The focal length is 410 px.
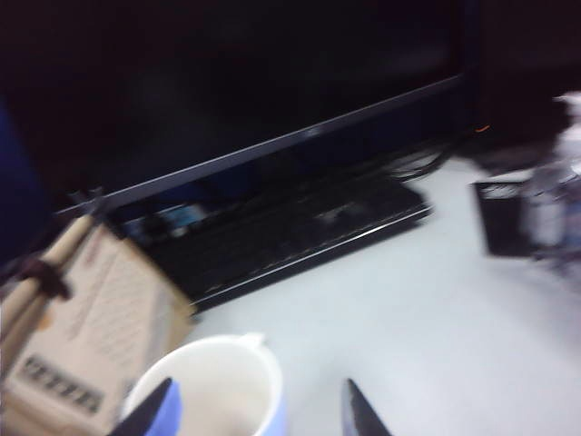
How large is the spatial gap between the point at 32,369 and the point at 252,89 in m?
0.34

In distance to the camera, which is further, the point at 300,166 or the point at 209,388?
the point at 300,166

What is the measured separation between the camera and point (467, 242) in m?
0.51

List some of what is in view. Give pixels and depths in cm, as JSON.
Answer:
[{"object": "tan calendar stand", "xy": [90, 335], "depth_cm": 30.5}]

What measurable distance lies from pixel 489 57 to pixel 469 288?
0.38m

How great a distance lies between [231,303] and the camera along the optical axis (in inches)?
18.52

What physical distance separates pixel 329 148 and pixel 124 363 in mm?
469

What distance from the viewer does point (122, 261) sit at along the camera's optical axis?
0.38m

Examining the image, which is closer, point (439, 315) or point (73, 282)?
point (73, 282)

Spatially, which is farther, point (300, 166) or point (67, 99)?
point (300, 166)

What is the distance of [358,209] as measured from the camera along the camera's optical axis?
541mm

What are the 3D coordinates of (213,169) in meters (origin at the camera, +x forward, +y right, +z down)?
(0.473, -0.097, -0.057)

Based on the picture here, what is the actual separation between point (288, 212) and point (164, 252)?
165 millimetres

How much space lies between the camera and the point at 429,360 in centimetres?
36.4

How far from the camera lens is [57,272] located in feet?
1.00

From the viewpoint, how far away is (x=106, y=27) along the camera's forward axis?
14.59 inches

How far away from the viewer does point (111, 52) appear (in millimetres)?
379

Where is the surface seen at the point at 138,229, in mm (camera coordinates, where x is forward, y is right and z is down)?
(566, -219, 14)
